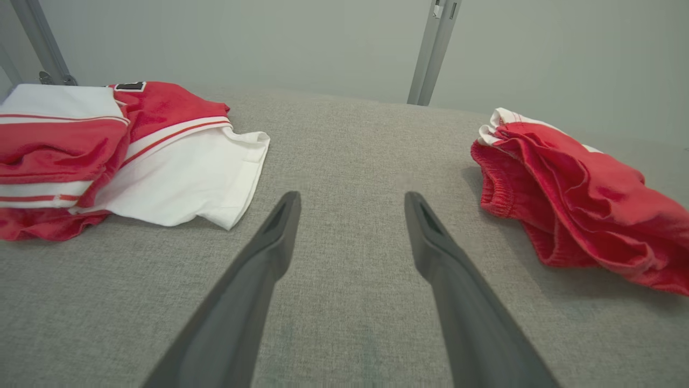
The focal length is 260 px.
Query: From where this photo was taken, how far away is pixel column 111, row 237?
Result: About 179 mm.
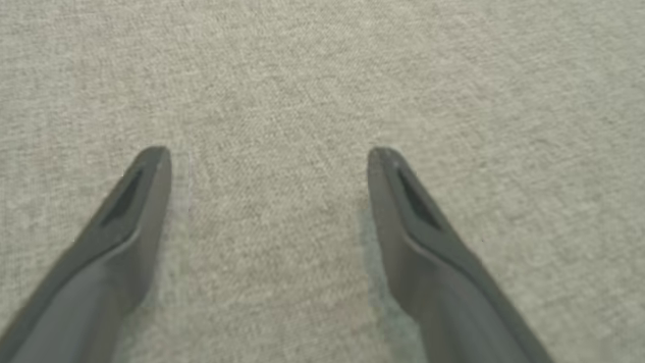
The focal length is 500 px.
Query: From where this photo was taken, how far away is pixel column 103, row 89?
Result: About 121 mm.
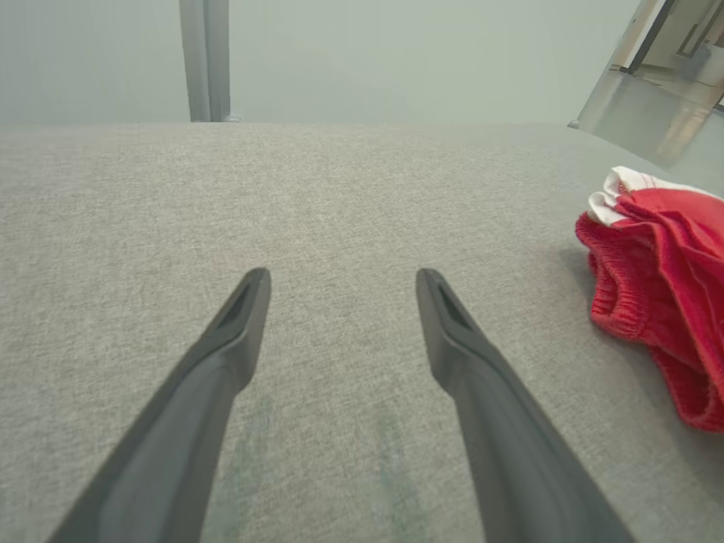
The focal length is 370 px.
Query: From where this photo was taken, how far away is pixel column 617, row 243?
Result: About 215 mm.
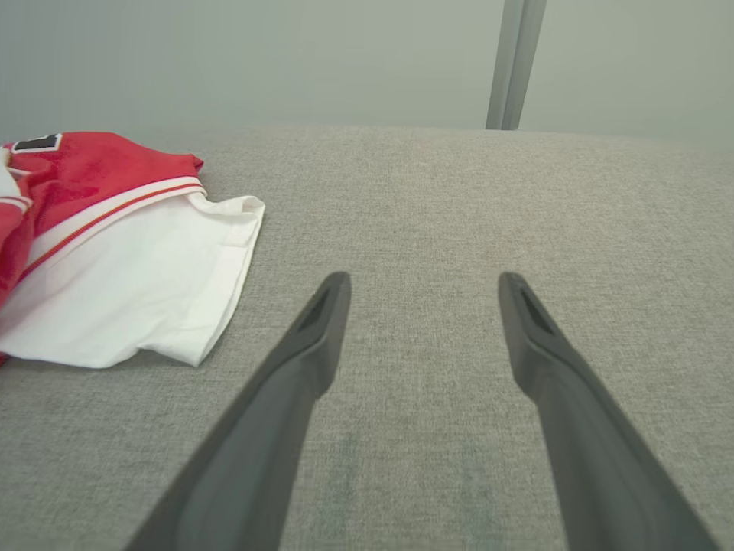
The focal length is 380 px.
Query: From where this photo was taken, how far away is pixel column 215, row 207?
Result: About 248 mm.
